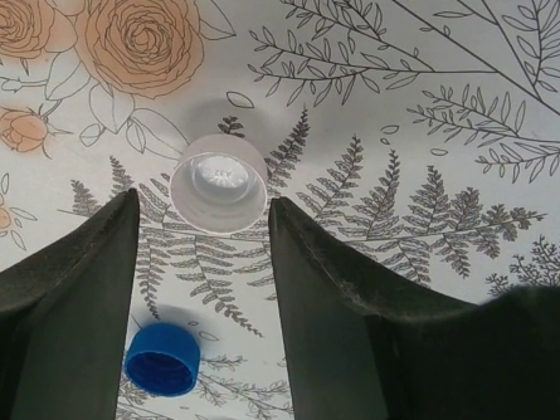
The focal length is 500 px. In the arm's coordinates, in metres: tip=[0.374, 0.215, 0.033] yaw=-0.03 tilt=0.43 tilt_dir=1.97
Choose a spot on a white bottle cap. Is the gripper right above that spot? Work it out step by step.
White bottle cap: pixel (219, 182)
Going straight down, the gripper lands at: (212, 178)
Gap right in the picture ≈ 0.003 m
Gap up in the picture ≈ -0.001 m
Picture right, in the arm's axes = (cos(yaw), sin(yaw)) = (cos(-0.03), sin(-0.03)) = (1.000, -0.030)
Picture up, in the arm's axes = (-sin(yaw), cos(yaw)) = (0.030, 1.000)
Move = gap right × picture right + gap up × picture up = 0.003 × (1.000, -0.030) + (-0.001) × (0.030, 1.000) = (0.003, -0.001) m
Target = tip + move = (0.374, 0.215) + (0.003, -0.001) = (0.377, 0.214) m
Length of the move = √(0.003² + (-0.001)²) = 0.003 m
Lined up (within 0.02 m)? 0.003 < 0.02, so yes
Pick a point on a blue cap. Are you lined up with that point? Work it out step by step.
Blue cap: pixel (162, 359)
Going straight down, the gripper lands at: (212, 178)
Gap right in the picture ≈ -0.021 m
Gap up in the picture ≈ -0.095 m
Picture right, in the arm's axes = (cos(yaw), sin(yaw)) = (cos(-0.03), sin(-0.03)) = (1.000, -0.030)
Picture up, in the arm's axes = (-sin(yaw), cos(yaw)) = (0.030, 1.000)
Move = gap right × picture right + gap up × picture up = -0.021 × (1.000, -0.030) + (-0.095) × (0.030, 1.000) = (-0.024, -0.094) m
Target = tip + move = (0.374, 0.215) + (-0.024, -0.094) = (0.350, 0.121) m
Length of the move = √((-0.024)² + (-0.094)²) = 0.097 m
Lined up (within 0.02 m)? 0.097 ≥ 0.02, so no
